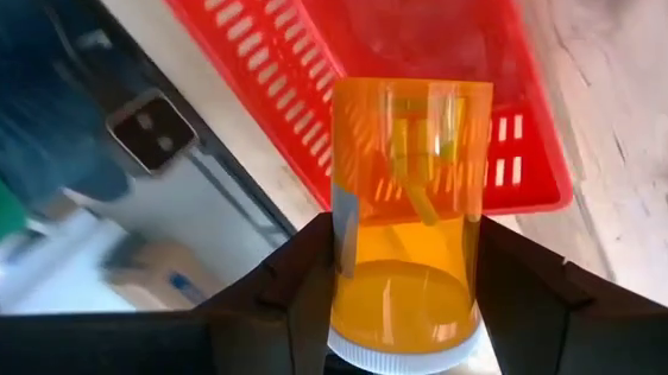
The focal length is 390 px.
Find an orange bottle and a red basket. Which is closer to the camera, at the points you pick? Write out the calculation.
Orange bottle: pixel (409, 124), depth ≈ 8.2 cm
Red basket: pixel (301, 17), depth ≈ 18.4 cm
Compare the depths: 8.2 < 18.4
Closer to the camera: orange bottle
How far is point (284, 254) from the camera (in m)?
0.079
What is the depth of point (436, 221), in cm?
8.5
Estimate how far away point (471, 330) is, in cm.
9.1
